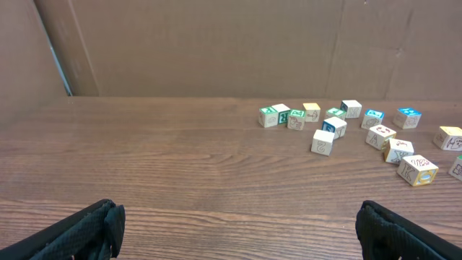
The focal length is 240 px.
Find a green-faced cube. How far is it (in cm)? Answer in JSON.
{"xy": [296, 123], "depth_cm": 46.2}
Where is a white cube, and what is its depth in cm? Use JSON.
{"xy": [323, 137], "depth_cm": 38.6}
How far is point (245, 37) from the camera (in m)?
0.550
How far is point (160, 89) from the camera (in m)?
0.652
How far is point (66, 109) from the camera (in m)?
0.592
